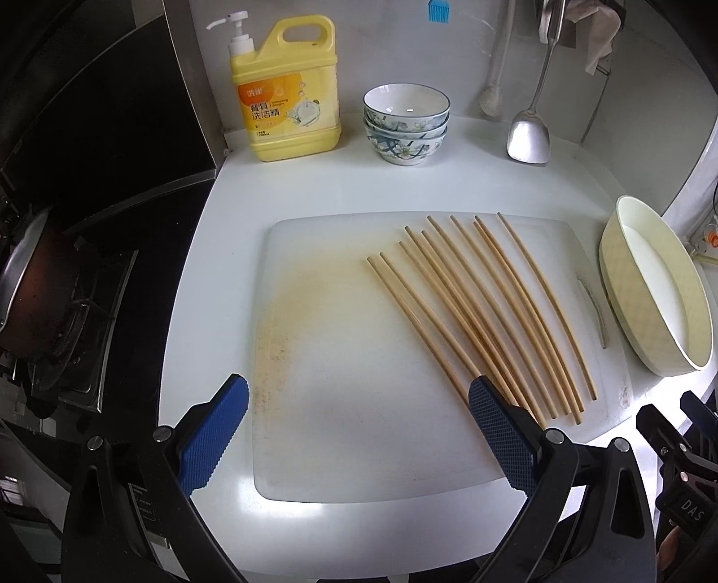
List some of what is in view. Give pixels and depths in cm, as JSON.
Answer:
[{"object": "yellow detergent bottle", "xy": [287, 94], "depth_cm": 27.8}]

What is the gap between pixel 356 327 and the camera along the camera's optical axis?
9.15 inches

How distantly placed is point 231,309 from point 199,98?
1.077 feet

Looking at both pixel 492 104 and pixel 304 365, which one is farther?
pixel 492 104

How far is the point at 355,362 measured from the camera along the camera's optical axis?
0.218 metres

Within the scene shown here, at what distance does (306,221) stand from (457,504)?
0.311 m

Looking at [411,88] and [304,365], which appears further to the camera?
[411,88]

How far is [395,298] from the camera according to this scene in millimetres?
245

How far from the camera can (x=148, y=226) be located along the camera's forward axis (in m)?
0.330

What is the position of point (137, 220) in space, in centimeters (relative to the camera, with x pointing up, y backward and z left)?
(13.5, -34.0, 37.6)

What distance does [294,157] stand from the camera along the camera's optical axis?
38.1cm

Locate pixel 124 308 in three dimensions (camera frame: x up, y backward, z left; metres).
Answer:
(-0.011, -0.262, 0.305)

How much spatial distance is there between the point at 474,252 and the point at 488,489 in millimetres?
229

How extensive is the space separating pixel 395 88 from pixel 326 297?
33.0 cm

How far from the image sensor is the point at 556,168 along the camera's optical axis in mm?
397

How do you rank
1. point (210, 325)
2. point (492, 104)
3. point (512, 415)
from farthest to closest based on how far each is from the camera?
1. point (492, 104)
2. point (210, 325)
3. point (512, 415)

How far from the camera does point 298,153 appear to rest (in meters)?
0.369

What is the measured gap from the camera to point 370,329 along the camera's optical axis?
23.1 cm
